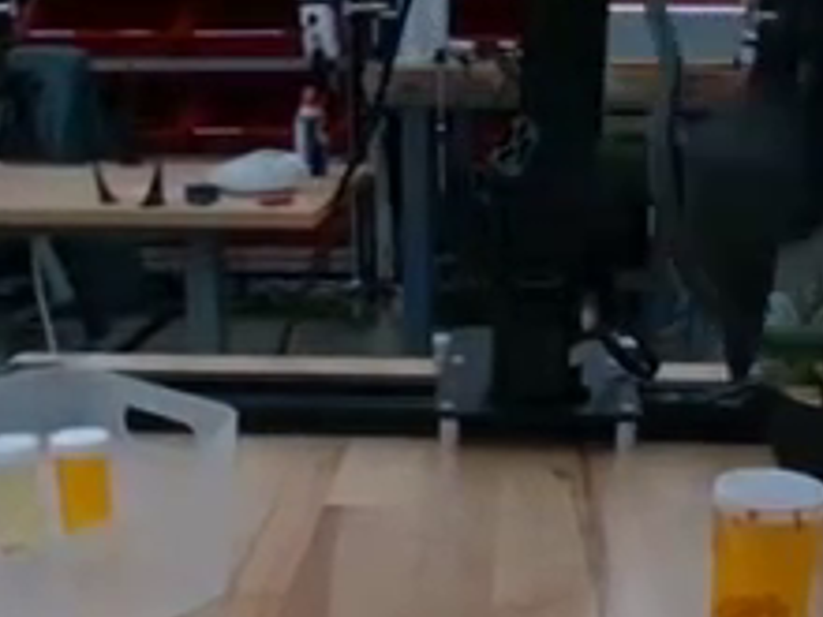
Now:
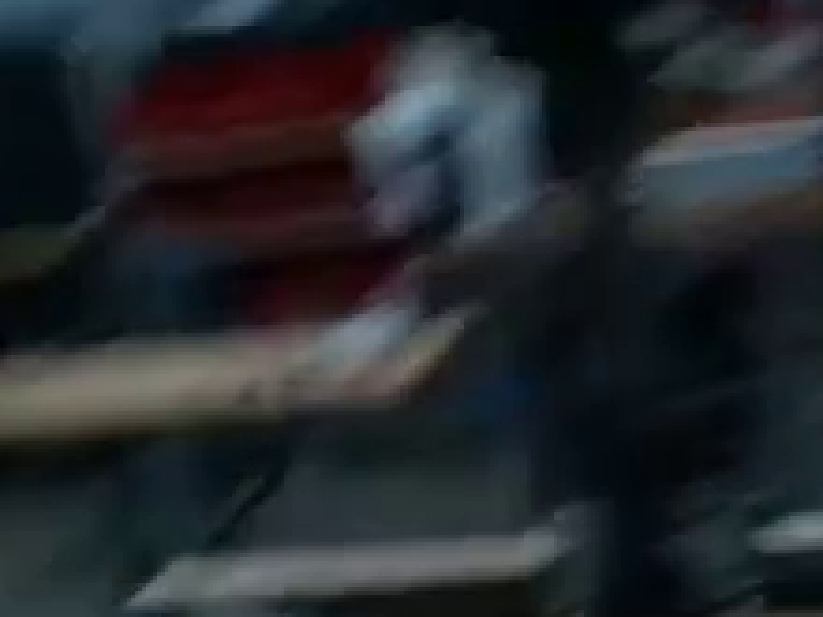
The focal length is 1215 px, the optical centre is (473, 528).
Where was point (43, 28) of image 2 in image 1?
out of view
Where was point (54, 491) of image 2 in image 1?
out of view
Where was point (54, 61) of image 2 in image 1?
out of view
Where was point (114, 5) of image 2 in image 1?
out of view
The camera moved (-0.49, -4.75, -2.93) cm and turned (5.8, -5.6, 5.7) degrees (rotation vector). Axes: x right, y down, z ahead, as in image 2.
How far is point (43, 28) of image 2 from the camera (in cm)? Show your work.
Match in image 1: out of view, so can't triangulate
Depth by eye ≈ 479.6 cm
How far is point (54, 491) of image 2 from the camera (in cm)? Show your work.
Match in image 1: out of view, so can't triangulate
Depth by eye ≈ 512.9 cm
